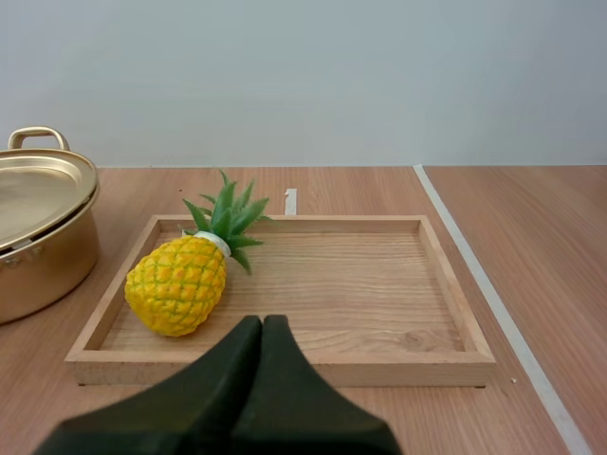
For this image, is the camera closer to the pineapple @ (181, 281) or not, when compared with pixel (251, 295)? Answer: Yes
